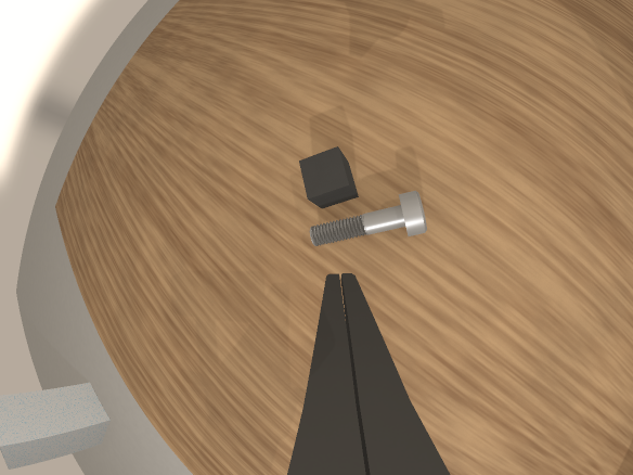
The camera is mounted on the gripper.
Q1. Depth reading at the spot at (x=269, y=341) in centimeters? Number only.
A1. 23.2

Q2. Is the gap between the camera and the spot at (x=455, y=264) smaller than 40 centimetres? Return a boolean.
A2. true

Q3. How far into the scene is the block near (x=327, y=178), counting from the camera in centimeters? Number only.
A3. 19.8

